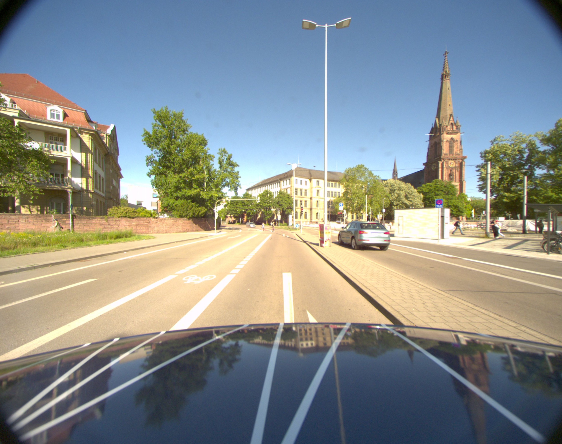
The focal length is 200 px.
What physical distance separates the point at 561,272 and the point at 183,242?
2205 centimetres

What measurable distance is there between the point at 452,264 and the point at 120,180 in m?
78.6

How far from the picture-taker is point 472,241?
16911mm

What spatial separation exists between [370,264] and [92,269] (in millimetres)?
10892

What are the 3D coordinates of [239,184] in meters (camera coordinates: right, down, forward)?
(-7.58, -6.98, 35.05)

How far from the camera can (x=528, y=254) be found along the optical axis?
1036 cm

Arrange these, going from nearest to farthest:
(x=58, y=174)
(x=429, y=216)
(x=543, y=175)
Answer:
(x=429, y=216) → (x=58, y=174) → (x=543, y=175)

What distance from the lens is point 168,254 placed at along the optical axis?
11407 millimetres

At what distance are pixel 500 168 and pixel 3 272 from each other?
67174 mm

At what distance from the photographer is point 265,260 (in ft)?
28.7

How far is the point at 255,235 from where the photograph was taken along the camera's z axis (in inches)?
944

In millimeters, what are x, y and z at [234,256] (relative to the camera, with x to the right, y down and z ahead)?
(-2449, 1652, 10051)

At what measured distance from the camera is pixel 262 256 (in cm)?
996

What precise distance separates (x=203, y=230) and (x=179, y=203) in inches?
247

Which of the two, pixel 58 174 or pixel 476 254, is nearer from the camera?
pixel 476 254

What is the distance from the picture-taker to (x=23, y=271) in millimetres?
7221

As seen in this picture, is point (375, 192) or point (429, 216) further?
point (375, 192)

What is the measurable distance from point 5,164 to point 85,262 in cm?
1922

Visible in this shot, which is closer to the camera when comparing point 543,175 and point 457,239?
point 457,239

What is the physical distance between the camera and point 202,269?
732cm

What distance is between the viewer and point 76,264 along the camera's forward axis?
8.88 meters

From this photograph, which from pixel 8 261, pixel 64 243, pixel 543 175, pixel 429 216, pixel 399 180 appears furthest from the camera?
pixel 399 180

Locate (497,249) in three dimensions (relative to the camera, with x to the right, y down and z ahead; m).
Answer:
(13.22, 1.56, 12.12)
